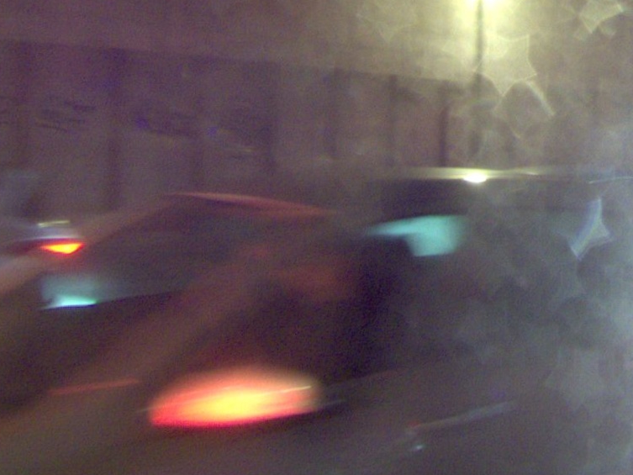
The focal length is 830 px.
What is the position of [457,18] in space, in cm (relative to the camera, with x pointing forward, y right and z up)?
(1375, 236, 355)

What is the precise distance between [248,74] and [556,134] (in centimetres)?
616

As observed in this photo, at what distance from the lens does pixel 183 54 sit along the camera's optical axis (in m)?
11.6

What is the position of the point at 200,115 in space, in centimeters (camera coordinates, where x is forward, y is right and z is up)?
(1176, -152, 160)

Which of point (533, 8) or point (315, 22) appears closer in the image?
point (315, 22)

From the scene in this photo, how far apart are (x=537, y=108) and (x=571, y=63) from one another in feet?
4.11

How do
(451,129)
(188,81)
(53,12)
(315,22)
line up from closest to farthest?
(53,12) < (188,81) < (315,22) < (451,129)

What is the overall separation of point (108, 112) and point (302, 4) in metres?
3.14

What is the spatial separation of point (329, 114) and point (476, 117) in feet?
9.35

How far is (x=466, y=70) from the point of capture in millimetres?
13945

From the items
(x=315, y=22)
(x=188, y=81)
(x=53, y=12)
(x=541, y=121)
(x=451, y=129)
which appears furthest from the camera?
(x=541, y=121)

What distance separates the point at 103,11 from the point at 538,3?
301 inches

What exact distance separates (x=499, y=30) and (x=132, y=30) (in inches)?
249

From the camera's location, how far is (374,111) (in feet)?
43.0

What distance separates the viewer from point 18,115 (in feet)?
35.2

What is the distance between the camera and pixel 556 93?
1500cm

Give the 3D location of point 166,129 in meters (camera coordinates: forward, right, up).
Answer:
(11.65, -1.94, 1.41)

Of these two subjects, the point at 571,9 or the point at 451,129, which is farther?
the point at 571,9

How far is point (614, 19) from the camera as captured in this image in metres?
15.7

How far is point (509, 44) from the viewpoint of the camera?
14.3m

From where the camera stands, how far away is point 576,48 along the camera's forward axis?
49.8 ft

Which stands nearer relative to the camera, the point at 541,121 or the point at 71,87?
the point at 71,87

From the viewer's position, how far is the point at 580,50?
15210 mm
